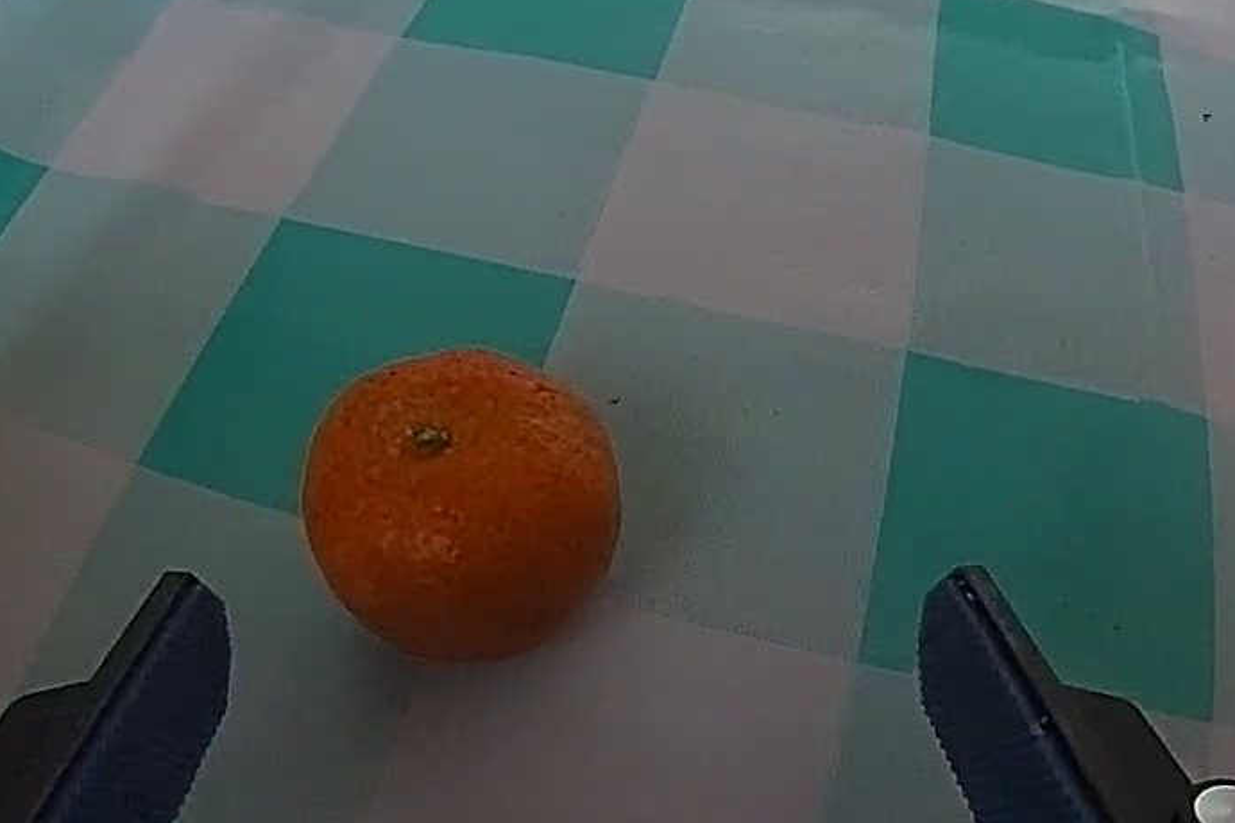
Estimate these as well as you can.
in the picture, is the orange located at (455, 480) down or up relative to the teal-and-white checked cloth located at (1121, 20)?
Down
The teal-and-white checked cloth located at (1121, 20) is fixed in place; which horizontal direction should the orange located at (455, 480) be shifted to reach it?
Right
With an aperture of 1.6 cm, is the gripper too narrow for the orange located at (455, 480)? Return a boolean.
True
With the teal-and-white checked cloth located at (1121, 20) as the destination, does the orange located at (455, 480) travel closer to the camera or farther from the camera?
Farther
